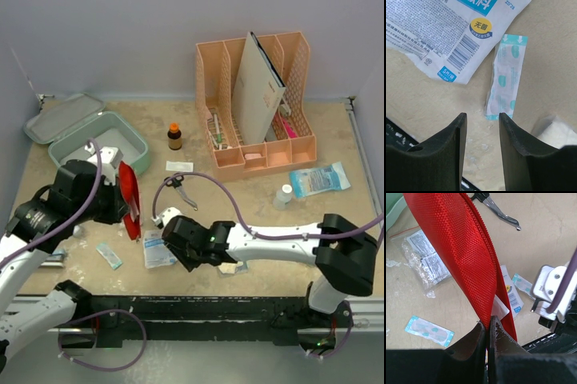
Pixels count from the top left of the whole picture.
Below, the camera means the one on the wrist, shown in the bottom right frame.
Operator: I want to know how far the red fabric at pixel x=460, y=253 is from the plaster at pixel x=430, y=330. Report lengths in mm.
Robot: 289 mm
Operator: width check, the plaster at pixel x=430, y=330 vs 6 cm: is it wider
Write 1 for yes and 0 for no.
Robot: 0
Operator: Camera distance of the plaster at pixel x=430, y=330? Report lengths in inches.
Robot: 13.3 in
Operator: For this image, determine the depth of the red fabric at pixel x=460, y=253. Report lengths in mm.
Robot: 94 mm
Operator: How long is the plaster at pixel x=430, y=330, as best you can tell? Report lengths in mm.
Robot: 90 mm
